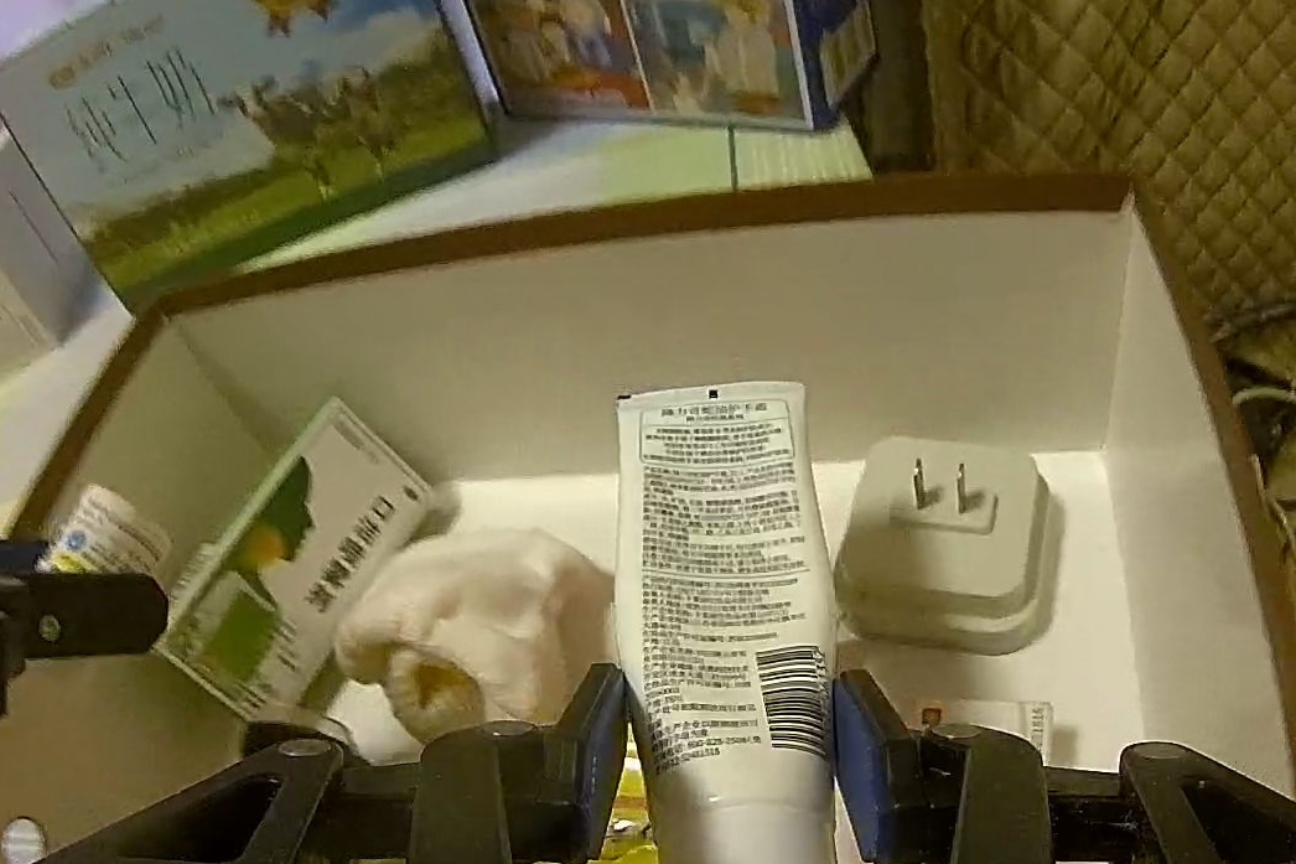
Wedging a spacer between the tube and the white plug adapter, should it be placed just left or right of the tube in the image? right
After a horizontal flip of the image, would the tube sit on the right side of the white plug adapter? yes
